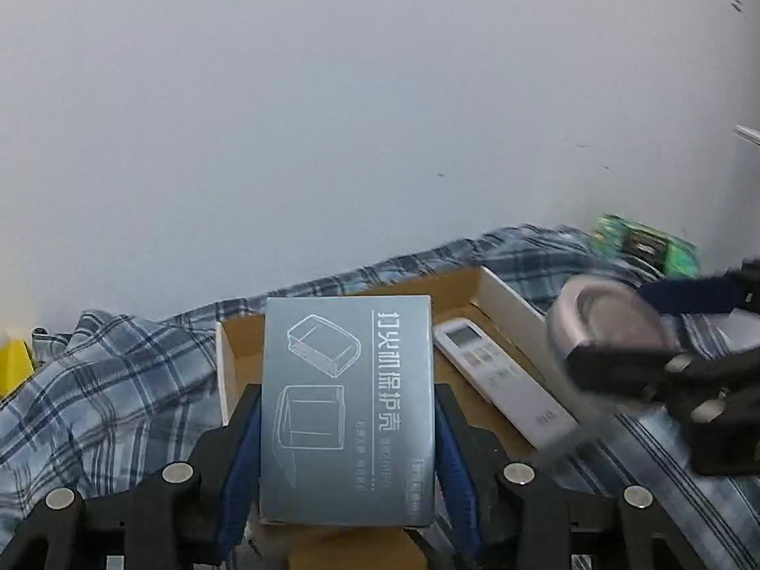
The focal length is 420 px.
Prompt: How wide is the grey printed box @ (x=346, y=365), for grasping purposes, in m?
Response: 0.043 m.

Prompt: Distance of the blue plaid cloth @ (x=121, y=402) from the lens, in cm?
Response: 27.3 cm.

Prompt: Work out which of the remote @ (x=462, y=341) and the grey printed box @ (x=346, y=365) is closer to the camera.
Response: The grey printed box.

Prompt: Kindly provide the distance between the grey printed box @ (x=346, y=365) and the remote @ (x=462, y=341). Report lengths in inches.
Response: 9.3 in.

